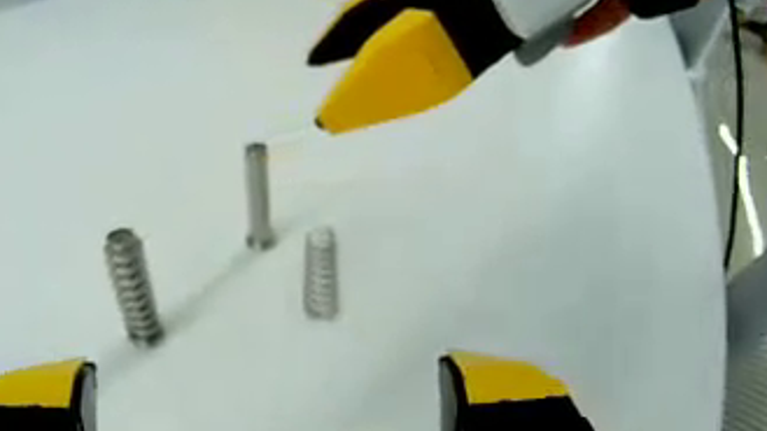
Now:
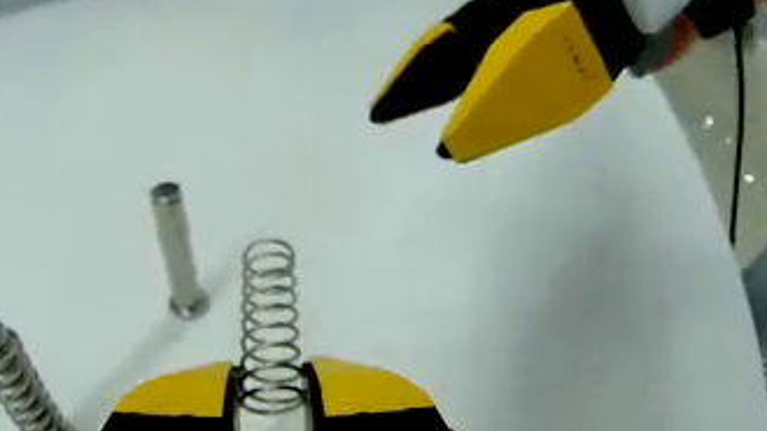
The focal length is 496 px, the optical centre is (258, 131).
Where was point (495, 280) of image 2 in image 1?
[513, 248]
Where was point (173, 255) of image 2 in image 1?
[255, 200]
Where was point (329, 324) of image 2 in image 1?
[373, 264]
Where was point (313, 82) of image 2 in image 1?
hidden
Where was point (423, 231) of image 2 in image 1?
[460, 203]
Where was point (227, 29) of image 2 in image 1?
[309, 13]
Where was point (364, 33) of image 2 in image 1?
hidden
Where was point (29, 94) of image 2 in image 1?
[125, 59]
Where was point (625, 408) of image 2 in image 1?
[602, 365]
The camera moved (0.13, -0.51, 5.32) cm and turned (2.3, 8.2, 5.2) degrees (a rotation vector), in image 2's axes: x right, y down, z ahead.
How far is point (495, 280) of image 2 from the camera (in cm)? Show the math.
Same point in image 1: (513, 248)
Lens distortion: too large to triangulate
Depth ≈ 19.5 cm
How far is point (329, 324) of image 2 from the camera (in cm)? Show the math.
Same point in image 1: (373, 264)
Lens distortion: too large to triangulate
Depth ≈ 18.4 cm
